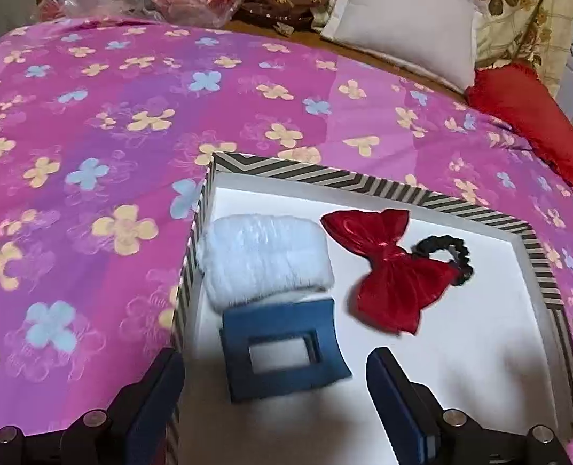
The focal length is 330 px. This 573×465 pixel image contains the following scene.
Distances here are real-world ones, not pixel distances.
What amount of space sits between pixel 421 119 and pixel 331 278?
12.92 inches

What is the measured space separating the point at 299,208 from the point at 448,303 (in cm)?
14.5

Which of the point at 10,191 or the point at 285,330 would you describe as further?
the point at 10,191

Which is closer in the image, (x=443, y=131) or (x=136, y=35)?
(x=443, y=131)

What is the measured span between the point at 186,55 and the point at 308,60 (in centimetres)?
18.7

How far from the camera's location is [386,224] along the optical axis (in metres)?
0.25

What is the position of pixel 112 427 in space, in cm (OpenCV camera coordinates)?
(-4.4, 4.8, 6.4)

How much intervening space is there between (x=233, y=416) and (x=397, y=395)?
0.11 metres

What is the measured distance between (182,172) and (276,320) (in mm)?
158

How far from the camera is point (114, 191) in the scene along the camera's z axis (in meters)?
0.24

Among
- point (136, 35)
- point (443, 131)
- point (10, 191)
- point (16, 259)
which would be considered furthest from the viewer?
point (136, 35)

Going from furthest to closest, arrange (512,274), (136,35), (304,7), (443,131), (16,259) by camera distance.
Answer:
(304,7) → (136,35) → (443,131) → (512,274) → (16,259)

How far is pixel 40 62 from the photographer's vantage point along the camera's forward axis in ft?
1.11

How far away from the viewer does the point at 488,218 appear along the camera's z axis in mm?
286

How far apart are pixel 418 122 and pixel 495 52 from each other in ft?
2.18

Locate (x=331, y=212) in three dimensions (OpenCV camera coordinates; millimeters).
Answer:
(37, -17, 266)

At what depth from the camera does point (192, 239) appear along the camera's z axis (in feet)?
0.59

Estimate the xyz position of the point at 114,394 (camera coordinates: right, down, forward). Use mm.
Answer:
(-98, 90, 151)

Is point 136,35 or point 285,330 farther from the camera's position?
point 136,35

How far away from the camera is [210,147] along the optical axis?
29.1 centimetres

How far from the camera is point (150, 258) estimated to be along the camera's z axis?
0.21 m

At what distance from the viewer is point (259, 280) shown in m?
0.17

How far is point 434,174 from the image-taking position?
1.135 feet
